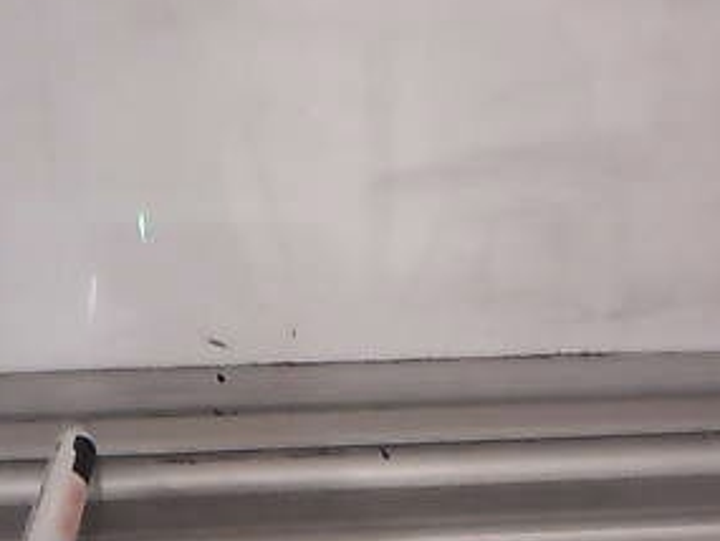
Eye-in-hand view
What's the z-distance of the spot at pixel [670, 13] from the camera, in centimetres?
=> 36.9 centimetres.
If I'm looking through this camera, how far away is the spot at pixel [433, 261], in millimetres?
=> 388 millimetres.
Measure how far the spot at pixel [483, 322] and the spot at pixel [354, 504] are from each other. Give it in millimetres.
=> 77 millimetres.
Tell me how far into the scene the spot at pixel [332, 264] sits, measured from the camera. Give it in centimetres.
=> 38.4 centimetres.
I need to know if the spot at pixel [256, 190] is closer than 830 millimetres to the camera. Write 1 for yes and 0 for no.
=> 1
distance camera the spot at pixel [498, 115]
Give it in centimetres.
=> 37.3 centimetres.
